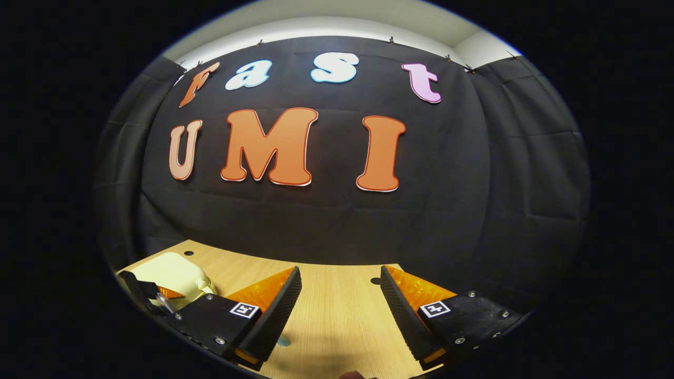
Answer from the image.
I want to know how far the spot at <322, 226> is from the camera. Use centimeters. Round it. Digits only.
59

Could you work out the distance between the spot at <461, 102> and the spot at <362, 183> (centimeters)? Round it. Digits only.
65

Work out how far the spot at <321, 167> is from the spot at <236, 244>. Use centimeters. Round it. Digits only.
51

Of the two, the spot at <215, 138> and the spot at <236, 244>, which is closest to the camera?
spot at <215, 138>

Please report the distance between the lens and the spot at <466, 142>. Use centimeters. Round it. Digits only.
55

